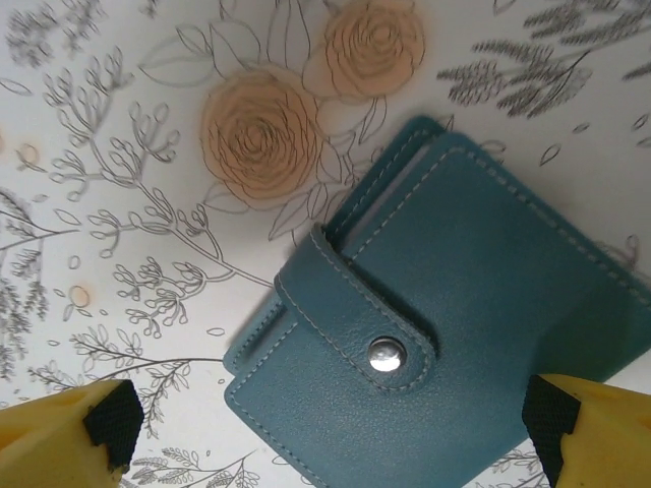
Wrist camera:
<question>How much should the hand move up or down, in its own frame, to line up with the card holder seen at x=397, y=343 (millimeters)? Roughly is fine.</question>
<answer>up 5 millimeters</answer>
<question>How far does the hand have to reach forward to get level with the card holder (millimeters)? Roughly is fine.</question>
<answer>13 millimeters</answer>
